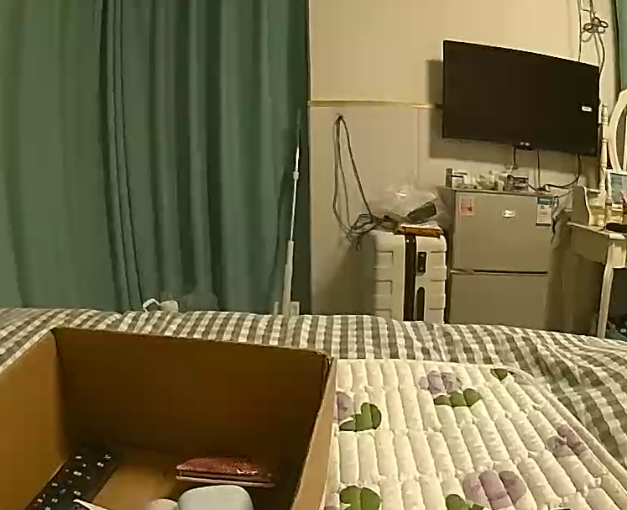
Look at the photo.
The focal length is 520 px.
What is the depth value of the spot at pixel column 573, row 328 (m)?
Roughly 2.094 meters from the viewpoint.
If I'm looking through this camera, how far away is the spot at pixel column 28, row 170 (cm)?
Approximately 158.9 centimeters.
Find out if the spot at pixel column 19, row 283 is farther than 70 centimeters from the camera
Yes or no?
Yes.
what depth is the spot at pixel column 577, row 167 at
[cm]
Estimated at 212.9 centimeters.
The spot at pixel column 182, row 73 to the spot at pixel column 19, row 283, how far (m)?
Roughly 1.215 meters in a straight line.
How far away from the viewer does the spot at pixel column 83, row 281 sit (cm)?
Its depth is about 201.0 centimeters.
